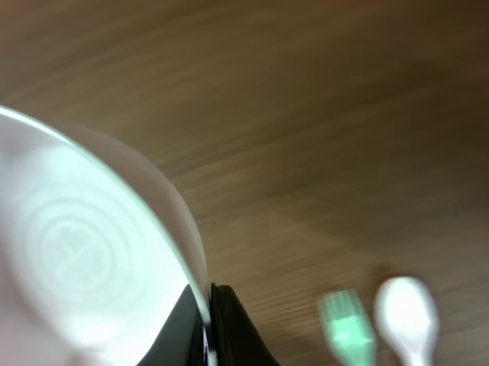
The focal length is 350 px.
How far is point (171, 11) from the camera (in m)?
0.29
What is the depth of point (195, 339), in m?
0.06
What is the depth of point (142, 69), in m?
0.29
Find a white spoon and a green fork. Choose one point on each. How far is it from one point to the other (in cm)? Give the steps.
White spoon: pixel (404, 308), depth ≈ 23.6 cm
Green fork: pixel (346, 326), depth ≈ 24.6 cm
Difference in the image plane ≈ 4.0 cm
Depth difference = 24.6 − 23.6 = 1.0 cm
Straight-line distance = √(difference in the image plane² + depth difference²) = √(4.0² + 1.0²) = 4.1 cm
